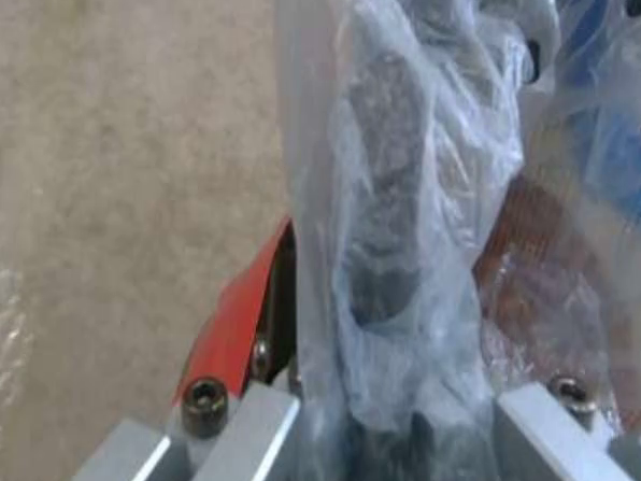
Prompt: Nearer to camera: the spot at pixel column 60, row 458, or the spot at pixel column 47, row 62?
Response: Checking the spot at pixel column 60, row 458 against the spot at pixel column 47, row 62, the one with less depth is the spot at pixel column 60, row 458.

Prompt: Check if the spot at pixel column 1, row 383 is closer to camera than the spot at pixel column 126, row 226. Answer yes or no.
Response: yes

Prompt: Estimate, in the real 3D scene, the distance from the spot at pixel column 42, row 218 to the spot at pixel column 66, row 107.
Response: Measured point to point, the spot at pixel column 42, row 218 and the spot at pixel column 66, row 107 are 9.8 cm apart.

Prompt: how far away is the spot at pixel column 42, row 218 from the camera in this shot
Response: From the viewpoint of this photo, the spot at pixel column 42, row 218 is 44.3 cm away.

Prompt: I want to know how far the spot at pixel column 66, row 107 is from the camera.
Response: From the viewpoint of this photo, the spot at pixel column 66, row 107 is 49.6 cm away.

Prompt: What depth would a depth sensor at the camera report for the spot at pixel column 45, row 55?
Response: The distance from the camera to the spot at pixel column 45, row 55 is 50.9 cm.

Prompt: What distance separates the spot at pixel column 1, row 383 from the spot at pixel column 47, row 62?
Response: As the crow flies, the spot at pixel column 1, row 383 to the spot at pixel column 47, row 62 is 24.9 cm.

